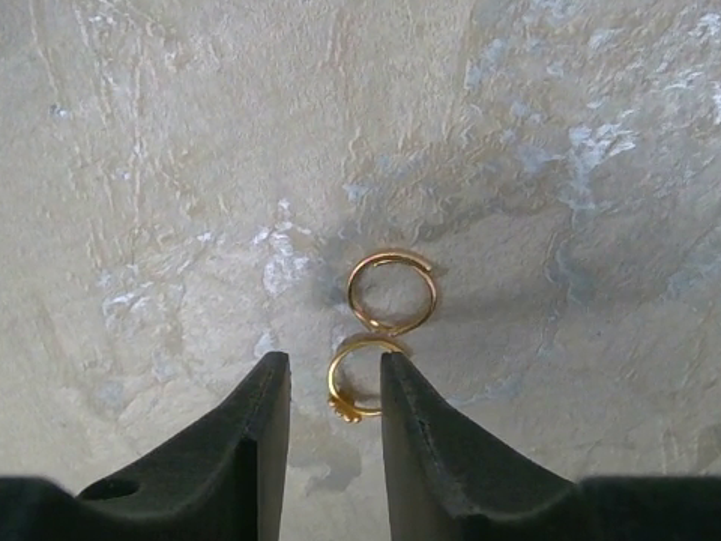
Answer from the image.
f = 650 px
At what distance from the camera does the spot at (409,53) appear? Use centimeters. approximately 13.3 cm
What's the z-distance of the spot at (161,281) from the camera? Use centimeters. approximately 16.6 cm
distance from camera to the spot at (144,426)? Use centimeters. approximately 19.0 cm
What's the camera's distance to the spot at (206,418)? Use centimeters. approximately 10.2 cm
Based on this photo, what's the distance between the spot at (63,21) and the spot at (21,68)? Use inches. approximately 0.6 in
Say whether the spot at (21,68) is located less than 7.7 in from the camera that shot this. yes
